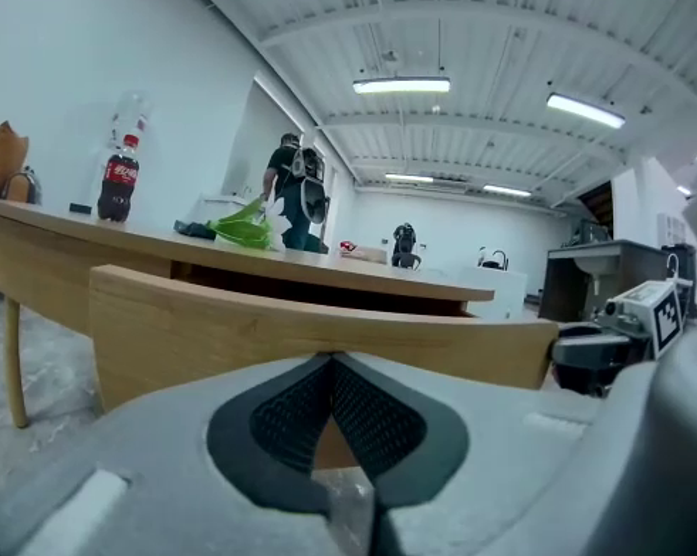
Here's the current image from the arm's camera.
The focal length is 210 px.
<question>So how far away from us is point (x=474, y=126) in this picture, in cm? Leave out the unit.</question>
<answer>258.3</answer>
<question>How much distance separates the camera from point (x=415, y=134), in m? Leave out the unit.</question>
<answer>3.414</answer>
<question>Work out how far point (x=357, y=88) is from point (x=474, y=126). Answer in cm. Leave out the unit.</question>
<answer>194.9</answer>
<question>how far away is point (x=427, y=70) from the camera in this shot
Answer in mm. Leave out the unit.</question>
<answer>1859</answer>
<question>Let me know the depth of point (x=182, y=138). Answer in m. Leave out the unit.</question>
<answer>1.321</answer>
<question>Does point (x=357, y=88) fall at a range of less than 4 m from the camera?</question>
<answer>yes</answer>
